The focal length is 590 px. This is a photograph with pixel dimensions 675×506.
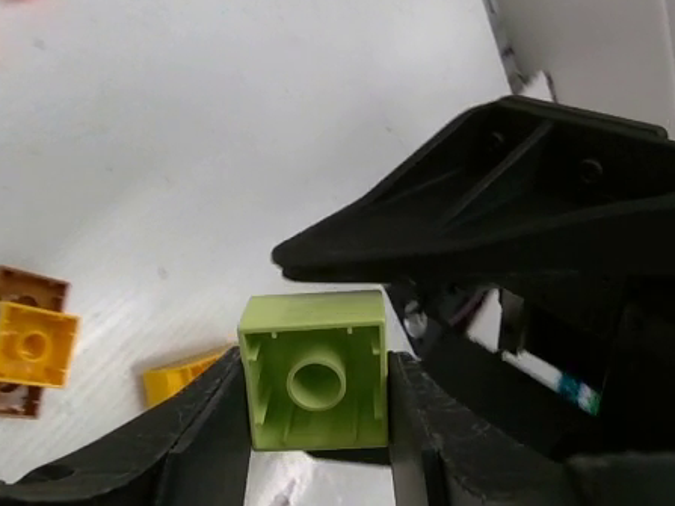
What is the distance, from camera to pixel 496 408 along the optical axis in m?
0.176

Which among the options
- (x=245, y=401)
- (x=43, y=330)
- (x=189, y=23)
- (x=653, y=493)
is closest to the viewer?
(x=653, y=493)

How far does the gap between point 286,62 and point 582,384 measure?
11.30 inches

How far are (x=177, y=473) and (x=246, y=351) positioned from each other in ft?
0.171

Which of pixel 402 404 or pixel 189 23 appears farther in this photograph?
pixel 189 23

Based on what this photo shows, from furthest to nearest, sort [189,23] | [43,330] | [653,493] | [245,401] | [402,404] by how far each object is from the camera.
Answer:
[189,23], [43,330], [245,401], [402,404], [653,493]

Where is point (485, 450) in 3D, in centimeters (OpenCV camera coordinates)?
(2.1, 2.7, 8.0)

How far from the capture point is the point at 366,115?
46.3 centimetres

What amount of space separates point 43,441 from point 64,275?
3.12 inches

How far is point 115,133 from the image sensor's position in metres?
0.310

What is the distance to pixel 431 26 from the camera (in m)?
0.537

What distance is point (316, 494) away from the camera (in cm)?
39.9

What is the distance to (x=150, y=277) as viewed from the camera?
0.319m

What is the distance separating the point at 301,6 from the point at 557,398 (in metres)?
0.331

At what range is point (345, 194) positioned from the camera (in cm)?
44.1

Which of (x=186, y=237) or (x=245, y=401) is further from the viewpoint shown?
(x=186, y=237)

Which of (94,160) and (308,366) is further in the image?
(94,160)

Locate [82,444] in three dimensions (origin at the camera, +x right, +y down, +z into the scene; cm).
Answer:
(-12.6, 9.5, 28.5)

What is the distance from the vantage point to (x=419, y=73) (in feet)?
1.703

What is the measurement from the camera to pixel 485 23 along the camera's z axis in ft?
2.008

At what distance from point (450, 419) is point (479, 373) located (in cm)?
10.2

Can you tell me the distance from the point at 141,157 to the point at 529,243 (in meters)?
0.246

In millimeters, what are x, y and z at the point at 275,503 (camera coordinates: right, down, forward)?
(-40, 163, 372)
